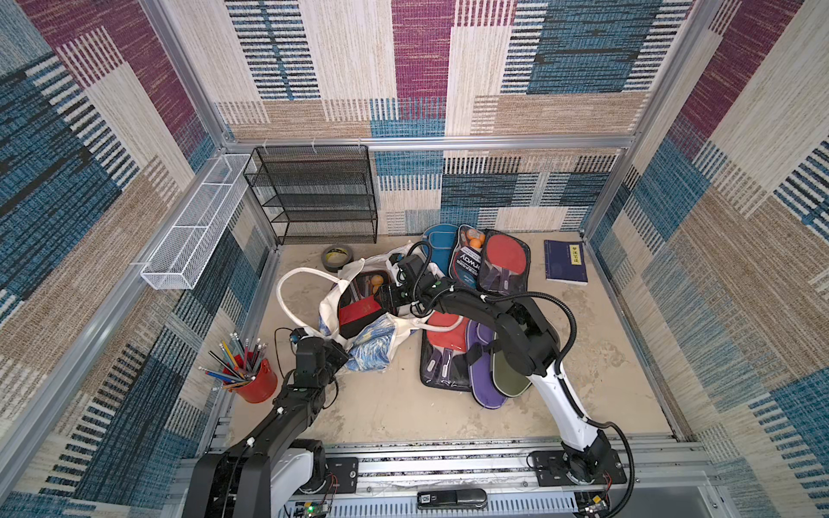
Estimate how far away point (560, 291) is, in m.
1.074
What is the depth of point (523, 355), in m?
0.591
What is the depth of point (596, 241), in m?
1.223
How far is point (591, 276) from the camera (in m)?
1.112
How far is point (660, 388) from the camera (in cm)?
91.6
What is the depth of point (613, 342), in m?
0.960
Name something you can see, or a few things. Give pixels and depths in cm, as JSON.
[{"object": "red paddle mesh case", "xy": [504, 273], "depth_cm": 106.4}, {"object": "purple paddle case", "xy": [482, 384], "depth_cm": 84.5}, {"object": "clear ping pong set case", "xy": [466, 259], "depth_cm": 108.3}, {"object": "dark blue notebook", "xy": [565, 260], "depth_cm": 114.1}, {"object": "black wire shelf rack", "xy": [327, 191], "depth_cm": 111.8}]
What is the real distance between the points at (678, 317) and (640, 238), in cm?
25.5
